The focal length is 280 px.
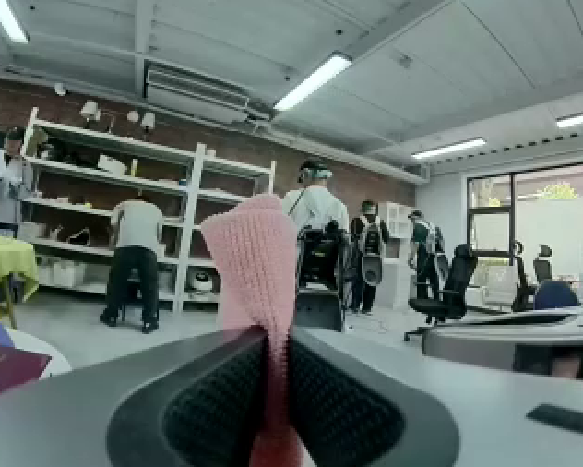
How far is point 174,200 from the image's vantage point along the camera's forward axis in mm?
3476

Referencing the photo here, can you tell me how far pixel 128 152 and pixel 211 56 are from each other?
1.558 metres

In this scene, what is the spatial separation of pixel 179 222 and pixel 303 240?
2.080 metres

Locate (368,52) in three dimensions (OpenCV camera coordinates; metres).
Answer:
(0.707, -1.578, 2.119)

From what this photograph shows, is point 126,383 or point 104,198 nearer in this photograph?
point 126,383

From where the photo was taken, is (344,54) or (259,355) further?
(344,54)

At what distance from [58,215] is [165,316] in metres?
1.701

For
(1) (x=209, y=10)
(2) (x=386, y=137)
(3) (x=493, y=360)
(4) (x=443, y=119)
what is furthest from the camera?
(2) (x=386, y=137)

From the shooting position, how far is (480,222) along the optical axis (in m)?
4.979

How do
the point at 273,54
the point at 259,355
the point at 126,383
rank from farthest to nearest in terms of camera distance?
1. the point at 273,54
2. the point at 259,355
3. the point at 126,383

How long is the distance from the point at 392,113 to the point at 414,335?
2.923 metres

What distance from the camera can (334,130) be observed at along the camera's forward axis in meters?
4.360

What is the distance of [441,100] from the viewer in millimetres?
3095

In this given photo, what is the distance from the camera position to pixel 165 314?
113.03 inches

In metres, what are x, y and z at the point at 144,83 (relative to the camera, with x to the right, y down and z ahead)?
(-1.851, -1.849, 2.913)

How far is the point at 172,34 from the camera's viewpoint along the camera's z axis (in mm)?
2234

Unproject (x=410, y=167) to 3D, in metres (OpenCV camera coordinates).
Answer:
(2.520, -1.345, 5.546)

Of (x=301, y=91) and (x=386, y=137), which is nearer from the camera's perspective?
(x=301, y=91)

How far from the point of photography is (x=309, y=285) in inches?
62.05

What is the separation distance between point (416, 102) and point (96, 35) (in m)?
3.971

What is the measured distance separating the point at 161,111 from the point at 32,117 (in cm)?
163.7

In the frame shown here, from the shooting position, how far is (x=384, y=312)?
429.7 centimetres

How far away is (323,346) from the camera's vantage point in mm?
99
